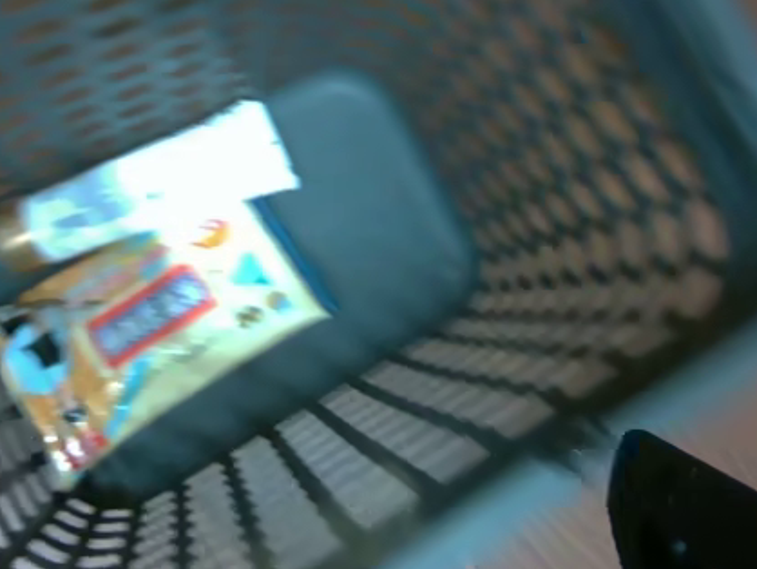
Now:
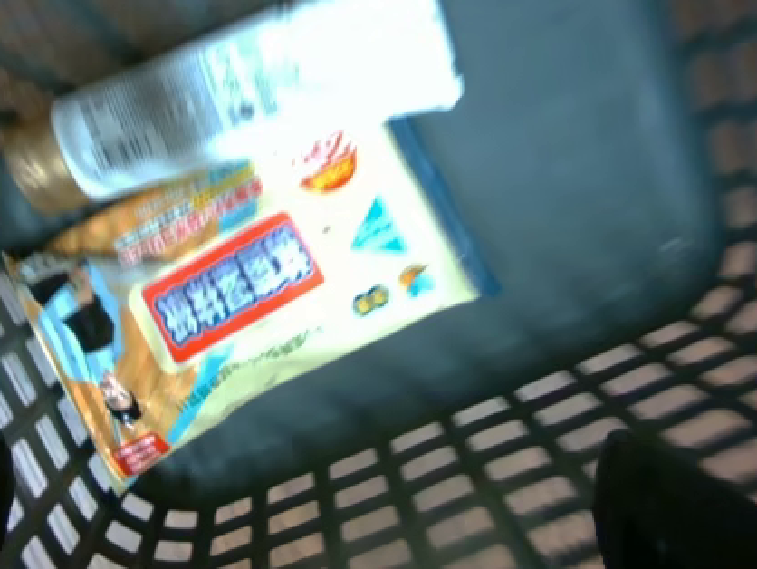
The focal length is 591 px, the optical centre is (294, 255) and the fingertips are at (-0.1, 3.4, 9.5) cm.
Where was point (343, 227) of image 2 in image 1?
[225, 270]
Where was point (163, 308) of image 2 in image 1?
[101, 333]
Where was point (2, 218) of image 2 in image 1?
out of view
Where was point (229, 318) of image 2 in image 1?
[149, 335]
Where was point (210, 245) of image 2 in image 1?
[133, 288]
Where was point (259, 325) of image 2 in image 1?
[172, 338]
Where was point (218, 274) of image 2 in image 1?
[139, 306]
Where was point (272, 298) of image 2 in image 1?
[180, 319]
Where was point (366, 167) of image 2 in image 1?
[237, 232]
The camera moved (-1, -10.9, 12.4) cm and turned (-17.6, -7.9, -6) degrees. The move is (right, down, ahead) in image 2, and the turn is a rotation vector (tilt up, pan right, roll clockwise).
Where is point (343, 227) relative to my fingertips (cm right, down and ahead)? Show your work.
In image 1: (225, 270)
Lens distortion: small
Without the rotation = (225, 270) rotated by (17.6, 7.9, 6) degrees = (315, 81)
Shift in y = 81 - 227 = -146 px
Pixels from centre = 81 - 255 = -174 px
Depth = (focal length * move down - pixels from centre * move ahead) / shift = (591 * (-10.9) - (-174) * 12.4) / (-146) = (-6441.9 - (-2157.6)) / (-146) = -4284.3 / (-146) = 29.3 cm
Right of the camera = (x - centre x) * depth / focal length = (343 - 294) * 29.3 / 591 = 2.4 cm
Down from the camera = (y - centre y) * depth / focal length = (227 - 255) * 29.3 / 591 = -1.4 cm
From the fingertips = (right, down, depth) - fingertips = (2.4, -1.4, 29.3) - (-0.1, 3.4, 9.5) = (2.5, -4.8, 19.8) cm
Between the fingers? no
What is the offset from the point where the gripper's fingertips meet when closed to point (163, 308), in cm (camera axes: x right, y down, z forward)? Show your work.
In image 1: (101, 333)
Lens distortion: small
Without the rotation = (101, 333) rotated by (17.6, 7.9, 6) degrees = (189, 134)
Shift in y = 134 - 308 = -174 px
Pixels from centre = 134 - 255 = -121 px
Depth = (focal length * move down - pixels from centre * move ahead) / shift = (591 * (-10.9) - (-121) * 12.4) / (-174) = (-6441.9 - (-1500.4)) / (-174) = -4941.5 / (-174) = 28.4 cm
Right of the camera = (x - centre x) * depth / focal length = (163 - 294) * 28.4 / 591 = -6.3 cm
Down from the camera = (y - centre y) * depth / focal length = (308 - 255) * 28.4 / 591 = 2.5 cm
From the fingertips = (right, down, depth) - fingertips = (-6.3, 2.5, 28.4) - (-0.1, 3.4, 9.5) = (-6.2, -0.9, 18.9) cm
Between the fingers? no
